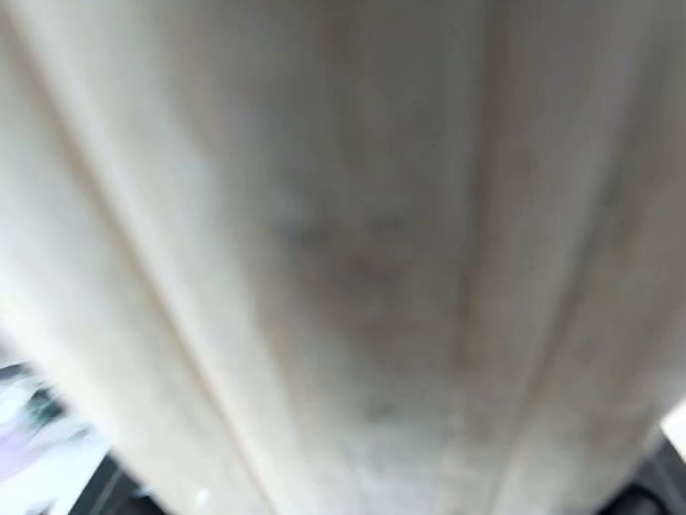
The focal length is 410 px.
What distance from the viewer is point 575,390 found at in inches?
2.41

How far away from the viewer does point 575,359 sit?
0.072 m

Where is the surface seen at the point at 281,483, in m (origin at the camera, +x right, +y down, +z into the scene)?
(-0.010, 0.036, 0.066)

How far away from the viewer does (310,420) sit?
62 mm

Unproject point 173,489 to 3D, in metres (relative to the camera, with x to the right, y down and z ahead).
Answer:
(-0.026, 0.036, 0.066)

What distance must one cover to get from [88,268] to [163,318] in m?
0.031

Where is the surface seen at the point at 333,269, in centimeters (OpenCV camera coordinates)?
(-0.2, 0.3, 9.8)

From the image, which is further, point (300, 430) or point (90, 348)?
point (90, 348)

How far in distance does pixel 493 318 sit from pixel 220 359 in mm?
54

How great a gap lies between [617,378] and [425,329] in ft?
0.117

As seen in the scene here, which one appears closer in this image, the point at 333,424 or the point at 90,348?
the point at 333,424

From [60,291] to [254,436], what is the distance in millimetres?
68

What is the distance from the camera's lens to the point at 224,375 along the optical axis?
70mm

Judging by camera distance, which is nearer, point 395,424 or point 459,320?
point 395,424

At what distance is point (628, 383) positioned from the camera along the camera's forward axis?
0.069 metres

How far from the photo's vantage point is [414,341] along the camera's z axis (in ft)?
0.264

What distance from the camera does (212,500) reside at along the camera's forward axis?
0.068 meters

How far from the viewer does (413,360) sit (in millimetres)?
76

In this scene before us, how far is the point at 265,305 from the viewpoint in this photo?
92 mm

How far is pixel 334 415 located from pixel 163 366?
37 millimetres

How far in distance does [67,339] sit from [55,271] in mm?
29
